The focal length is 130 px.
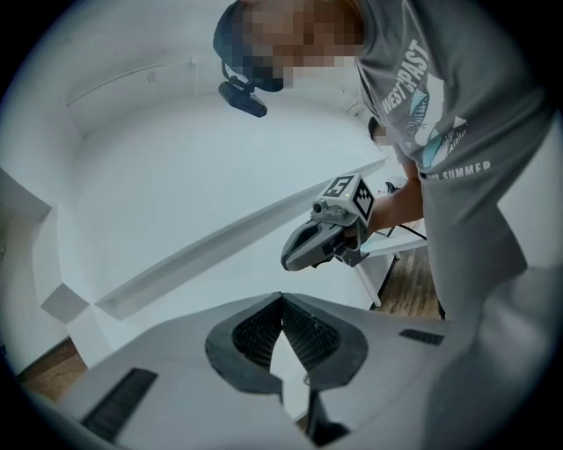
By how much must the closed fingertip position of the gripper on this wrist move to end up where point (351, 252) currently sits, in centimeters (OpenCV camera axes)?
(11.5, -0.6, 10.8)

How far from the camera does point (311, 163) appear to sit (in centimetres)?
109.1

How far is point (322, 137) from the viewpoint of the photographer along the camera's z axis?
4.245 feet

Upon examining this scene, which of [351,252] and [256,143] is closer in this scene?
[351,252]

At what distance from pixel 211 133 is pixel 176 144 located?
255 mm

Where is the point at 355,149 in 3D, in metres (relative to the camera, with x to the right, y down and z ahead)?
(1.047, -1.086, 1.604)

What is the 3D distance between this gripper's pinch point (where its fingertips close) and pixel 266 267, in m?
0.801

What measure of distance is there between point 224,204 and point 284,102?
144.5cm

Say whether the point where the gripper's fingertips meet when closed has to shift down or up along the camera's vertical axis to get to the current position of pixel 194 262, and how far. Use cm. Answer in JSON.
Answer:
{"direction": "down", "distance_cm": 16.1}

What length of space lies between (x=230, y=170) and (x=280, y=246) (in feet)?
2.006

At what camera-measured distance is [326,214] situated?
0.214 metres

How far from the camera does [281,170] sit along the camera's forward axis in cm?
92.5

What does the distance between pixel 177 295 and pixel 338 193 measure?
0.926 meters

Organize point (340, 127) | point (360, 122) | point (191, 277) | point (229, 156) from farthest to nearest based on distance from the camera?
point (360, 122) → point (340, 127) → point (229, 156) → point (191, 277)

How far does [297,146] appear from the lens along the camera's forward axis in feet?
3.522

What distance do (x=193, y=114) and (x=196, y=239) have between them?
0.957 meters

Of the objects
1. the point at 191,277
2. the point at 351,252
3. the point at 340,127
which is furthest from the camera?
the point at 340,127

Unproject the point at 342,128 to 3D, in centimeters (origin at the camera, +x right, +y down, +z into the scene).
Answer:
(90.2, -145.7, 163.0)

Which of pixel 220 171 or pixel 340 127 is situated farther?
pixel 340 127

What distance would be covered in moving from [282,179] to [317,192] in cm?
43.6

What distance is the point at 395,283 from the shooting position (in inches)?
51.89

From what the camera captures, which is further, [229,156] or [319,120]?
[319,120]

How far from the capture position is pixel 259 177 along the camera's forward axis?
837 millimetres

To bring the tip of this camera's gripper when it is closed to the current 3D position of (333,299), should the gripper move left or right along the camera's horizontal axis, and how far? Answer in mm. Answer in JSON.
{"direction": "right", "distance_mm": 444}

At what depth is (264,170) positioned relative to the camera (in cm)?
86.4

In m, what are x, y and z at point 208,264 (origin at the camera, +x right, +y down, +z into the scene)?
(-0.437, 0.234, 0.719)

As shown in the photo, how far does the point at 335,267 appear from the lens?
110.9 centimetres
